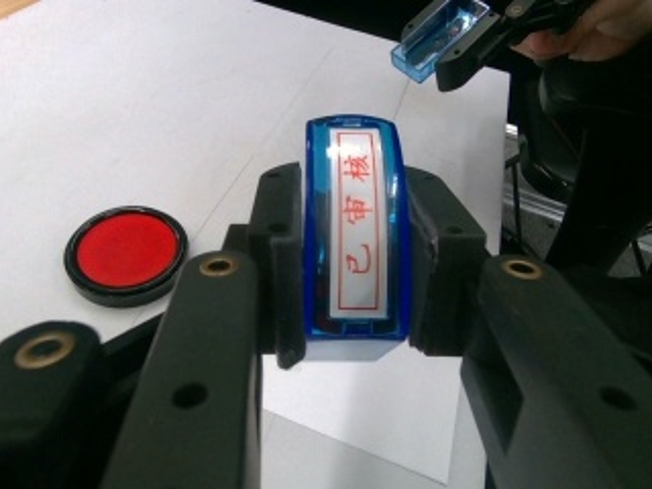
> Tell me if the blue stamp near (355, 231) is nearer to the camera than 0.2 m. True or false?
True.
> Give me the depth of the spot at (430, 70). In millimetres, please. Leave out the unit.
233
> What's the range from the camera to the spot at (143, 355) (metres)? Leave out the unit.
0.076
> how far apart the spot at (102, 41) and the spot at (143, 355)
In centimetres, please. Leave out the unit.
44.9
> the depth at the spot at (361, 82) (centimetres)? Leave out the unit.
44.8
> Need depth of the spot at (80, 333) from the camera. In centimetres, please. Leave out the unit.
6.3
